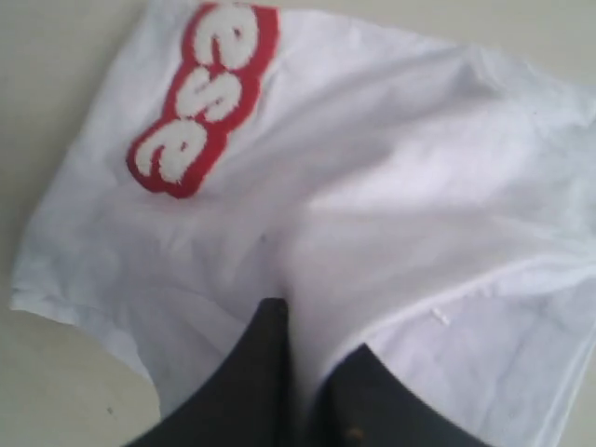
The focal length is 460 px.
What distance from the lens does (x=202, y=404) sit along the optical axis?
71 millimetres

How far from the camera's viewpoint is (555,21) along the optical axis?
0.787ft

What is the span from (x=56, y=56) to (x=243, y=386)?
0.382 meters

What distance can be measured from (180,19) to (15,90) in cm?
17.5

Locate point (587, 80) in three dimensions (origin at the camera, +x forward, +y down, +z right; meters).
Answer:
(0.229, -0.062, 0.143)

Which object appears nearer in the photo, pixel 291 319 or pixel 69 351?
pixel 291 319

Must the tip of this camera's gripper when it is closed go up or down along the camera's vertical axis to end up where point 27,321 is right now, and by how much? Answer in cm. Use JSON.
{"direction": "down", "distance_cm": 5.1}

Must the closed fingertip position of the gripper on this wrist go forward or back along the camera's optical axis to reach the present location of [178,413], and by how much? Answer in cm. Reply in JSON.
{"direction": "back", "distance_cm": 5.1}

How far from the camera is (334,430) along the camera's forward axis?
0.068m

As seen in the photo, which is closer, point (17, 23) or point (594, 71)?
point (594, 71)

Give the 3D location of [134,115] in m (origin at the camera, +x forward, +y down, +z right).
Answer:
(0.298, -0.059, -0.105)

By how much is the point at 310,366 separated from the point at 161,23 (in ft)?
0.928

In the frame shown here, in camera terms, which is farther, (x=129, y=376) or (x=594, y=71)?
(x=129, y=376)

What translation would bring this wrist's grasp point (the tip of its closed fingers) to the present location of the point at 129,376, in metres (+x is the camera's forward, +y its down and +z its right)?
(0.185, 0.078, -0.111)

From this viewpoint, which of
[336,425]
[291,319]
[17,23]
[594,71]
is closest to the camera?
[336,425]

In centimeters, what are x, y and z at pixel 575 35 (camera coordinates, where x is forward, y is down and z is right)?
(23.5, -8.7, 14.1)

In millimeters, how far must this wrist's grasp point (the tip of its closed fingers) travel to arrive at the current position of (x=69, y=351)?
271

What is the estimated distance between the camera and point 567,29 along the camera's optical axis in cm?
23.7

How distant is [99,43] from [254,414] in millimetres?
366

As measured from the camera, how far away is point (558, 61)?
0.236 metres

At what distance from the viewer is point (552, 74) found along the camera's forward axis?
237 mm

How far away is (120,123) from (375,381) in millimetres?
269

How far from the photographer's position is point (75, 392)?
32.1 cm

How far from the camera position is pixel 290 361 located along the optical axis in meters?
0.096

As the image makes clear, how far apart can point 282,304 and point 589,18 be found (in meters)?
0.229

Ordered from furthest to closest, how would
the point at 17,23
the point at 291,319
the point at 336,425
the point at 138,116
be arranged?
1. the point at 17,23
2. the point at 138,116
3. the point at 291,319
4. the point at 336,425

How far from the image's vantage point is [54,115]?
36.0 centimetres
